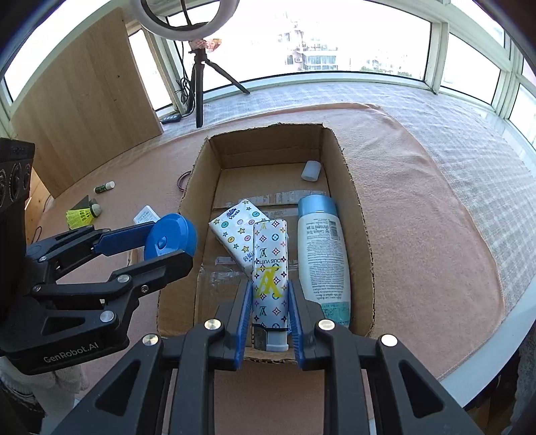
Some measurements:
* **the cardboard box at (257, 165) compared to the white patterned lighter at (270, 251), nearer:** The white patterned lighter
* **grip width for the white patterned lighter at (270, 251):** 20 mm
